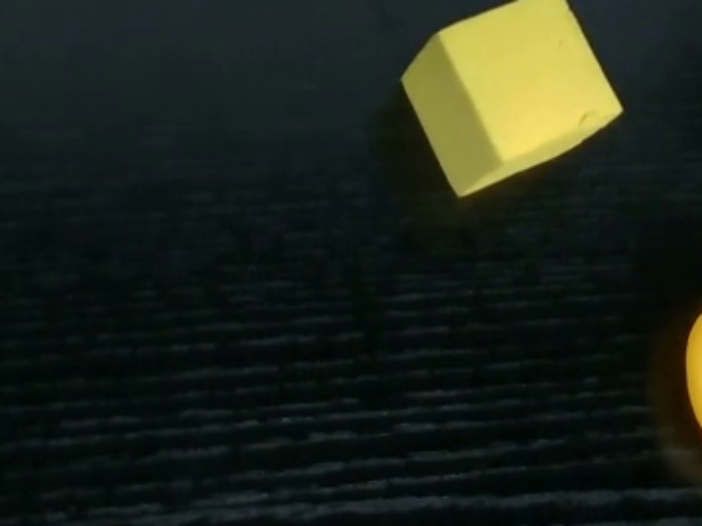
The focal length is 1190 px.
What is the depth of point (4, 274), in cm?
27.9
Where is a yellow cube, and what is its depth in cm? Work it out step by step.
Position in the image: (505, 89)
Opposite edges: (425, 129), (589, 47)
Span in pixels = sqrt((589 - 425)^2 + (129 - 47)^2) = 183 px
Physical span ≈ 4.8 cm
Depth = focal length * physical span / span in pixels = 1190 * 4.8 / 183 = 31.2 cm
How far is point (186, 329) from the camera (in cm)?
28.6
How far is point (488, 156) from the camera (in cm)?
29.3
